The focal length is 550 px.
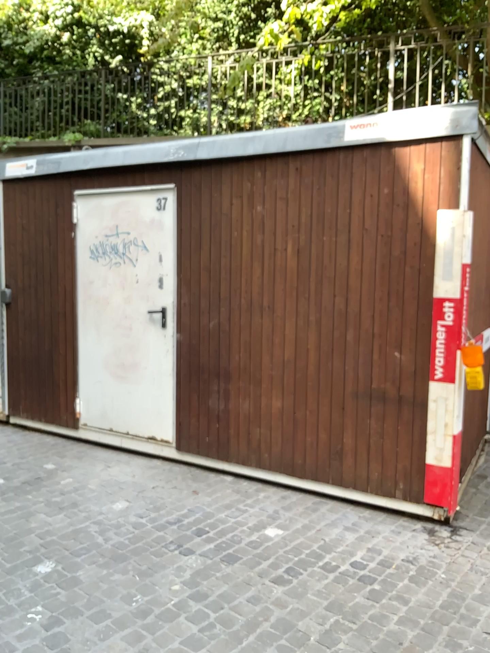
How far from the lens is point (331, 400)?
3.63 metres

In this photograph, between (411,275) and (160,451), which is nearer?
(411,275)

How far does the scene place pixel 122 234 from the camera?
4.43 m

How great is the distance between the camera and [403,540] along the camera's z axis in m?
3.11

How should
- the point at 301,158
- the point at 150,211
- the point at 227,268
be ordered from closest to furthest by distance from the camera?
the point at 301,158, the point at 227,268, the point at 150,211

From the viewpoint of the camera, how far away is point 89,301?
184 inches

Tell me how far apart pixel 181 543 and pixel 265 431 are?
3.59ft

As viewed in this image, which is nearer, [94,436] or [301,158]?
[301,158]

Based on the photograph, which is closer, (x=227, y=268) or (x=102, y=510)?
(x=102, y=510)

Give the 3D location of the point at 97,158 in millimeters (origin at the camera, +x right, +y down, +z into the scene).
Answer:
(-1195, -1335, 4387)

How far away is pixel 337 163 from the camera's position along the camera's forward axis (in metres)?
3.49

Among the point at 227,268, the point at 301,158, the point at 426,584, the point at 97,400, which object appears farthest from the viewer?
the point at 97,400

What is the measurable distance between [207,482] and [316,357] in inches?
48.3

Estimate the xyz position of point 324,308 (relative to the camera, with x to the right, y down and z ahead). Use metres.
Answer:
(0.51, -0.11, 3.61)

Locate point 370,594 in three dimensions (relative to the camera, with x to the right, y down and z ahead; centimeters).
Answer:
(59, 128, 259)

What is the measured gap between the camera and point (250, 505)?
11.7ft

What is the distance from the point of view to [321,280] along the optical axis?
3.60m

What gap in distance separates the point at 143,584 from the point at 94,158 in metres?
3.22

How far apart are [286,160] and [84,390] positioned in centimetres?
262

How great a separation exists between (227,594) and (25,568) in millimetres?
1041

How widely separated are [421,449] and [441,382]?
445 mm

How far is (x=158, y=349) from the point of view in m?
4.32

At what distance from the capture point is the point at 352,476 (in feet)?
11.8
